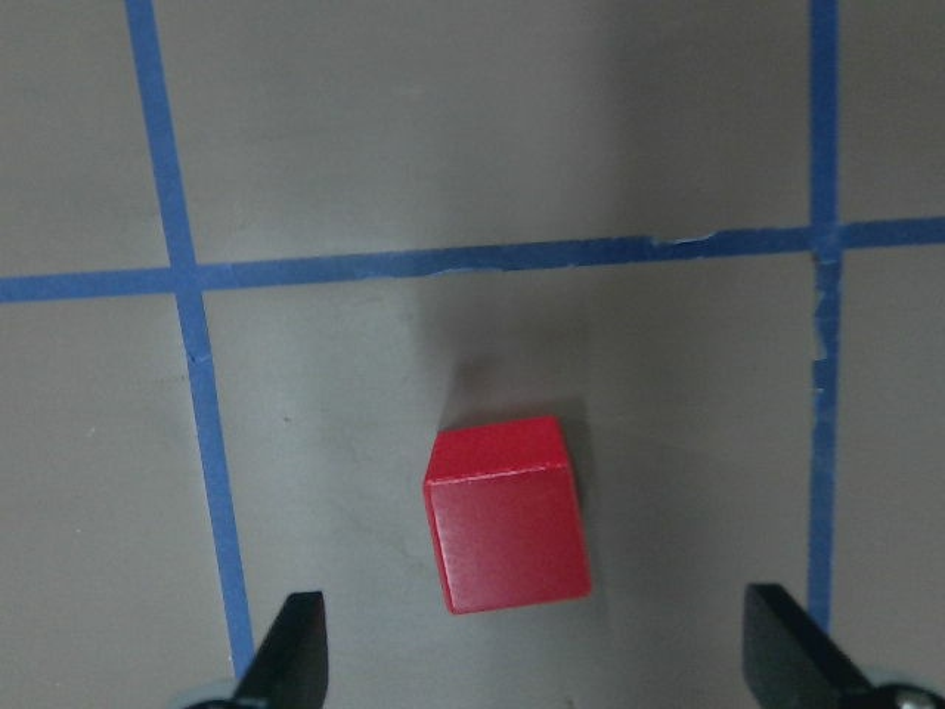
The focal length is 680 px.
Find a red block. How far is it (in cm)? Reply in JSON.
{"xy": [504, 513], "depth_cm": 21.8}
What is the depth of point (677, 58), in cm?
23.6
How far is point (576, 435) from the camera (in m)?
0.266
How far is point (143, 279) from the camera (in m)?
0.258
